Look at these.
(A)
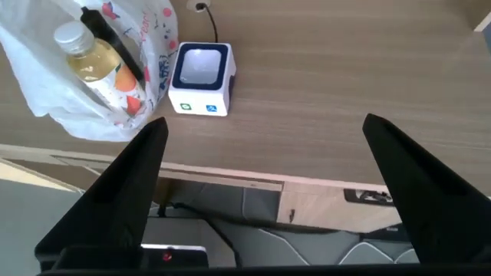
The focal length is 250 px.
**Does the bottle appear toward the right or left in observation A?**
left

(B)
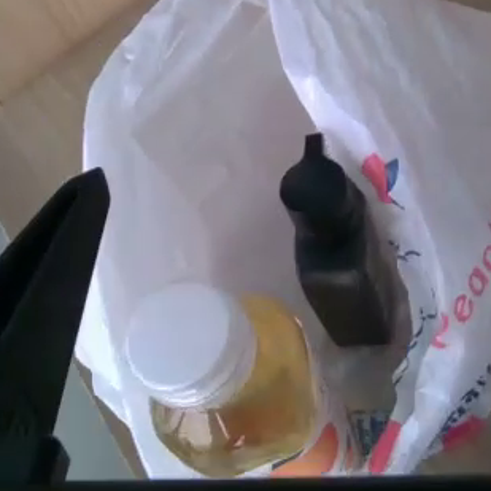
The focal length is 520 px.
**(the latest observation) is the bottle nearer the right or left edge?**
right

